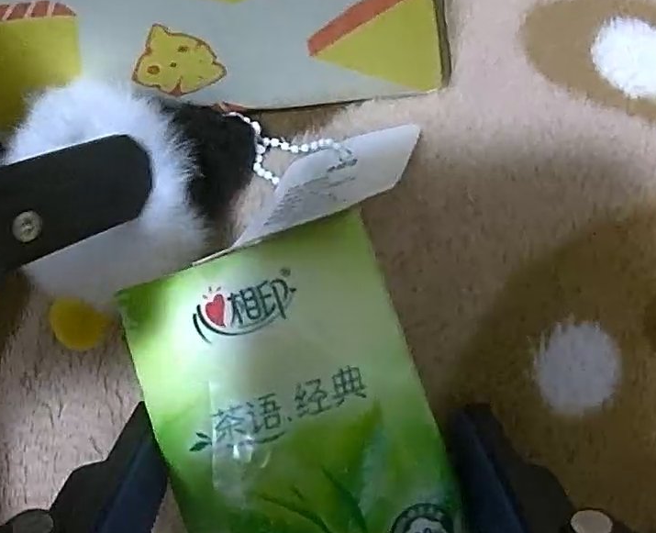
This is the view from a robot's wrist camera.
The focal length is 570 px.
1. Could you estimate how far the white paper tag seen at [333, 188] is from the camera (cm)?
13cm
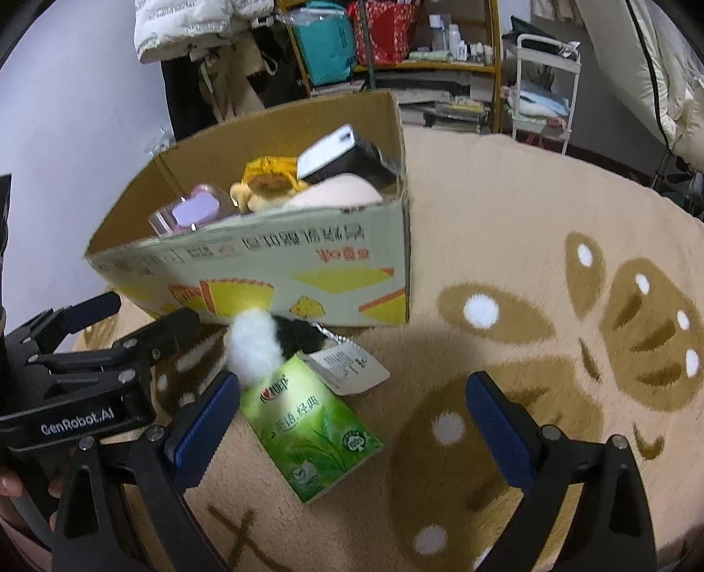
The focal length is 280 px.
2. Could you estimate how far the rug seen at [514, 211] is from the camera (cm)?
24cm
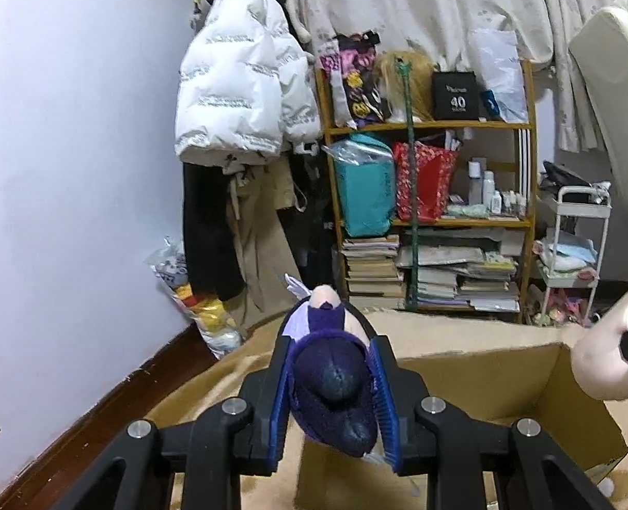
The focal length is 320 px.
3. Could you estimate how far the spot at pixel [440, 28] is from the camera (cm)?
86cm
